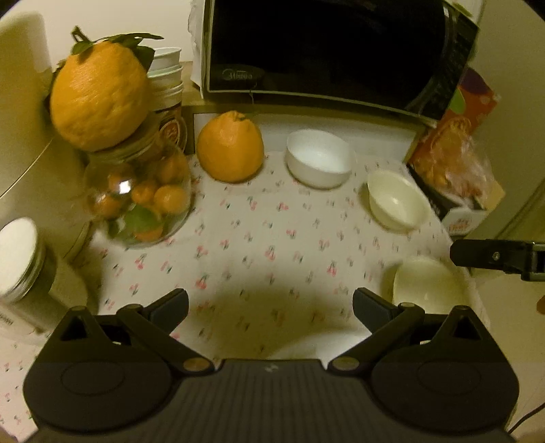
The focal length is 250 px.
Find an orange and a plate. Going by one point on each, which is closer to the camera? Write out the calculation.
Orange: at (230, 146), depth ≈ 30.7 cm
Plate: at (299, 347), depth ≈ 23.4 cm
Comparison: 23.4 < 30.7
Closer: plate
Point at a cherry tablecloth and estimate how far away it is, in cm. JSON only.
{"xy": [272, 238], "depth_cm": 31.2}
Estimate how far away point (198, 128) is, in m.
0.380
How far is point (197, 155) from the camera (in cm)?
34.6
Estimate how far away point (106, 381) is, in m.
0.045
